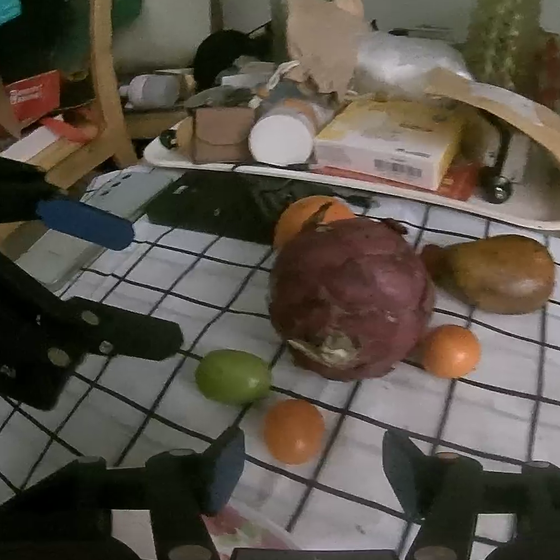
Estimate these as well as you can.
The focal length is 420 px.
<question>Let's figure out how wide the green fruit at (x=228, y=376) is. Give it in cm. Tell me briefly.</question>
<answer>Around 2.6 cm, I'd say.</answer>
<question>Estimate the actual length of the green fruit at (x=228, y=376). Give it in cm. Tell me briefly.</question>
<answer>Estimated 3.7 cm.</answer>
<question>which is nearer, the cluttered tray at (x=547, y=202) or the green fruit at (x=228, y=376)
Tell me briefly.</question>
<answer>That's the green fruit.</answer>
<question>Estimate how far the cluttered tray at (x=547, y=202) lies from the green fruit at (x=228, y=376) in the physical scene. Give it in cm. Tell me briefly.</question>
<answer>I get 28.4 cm.</answer>
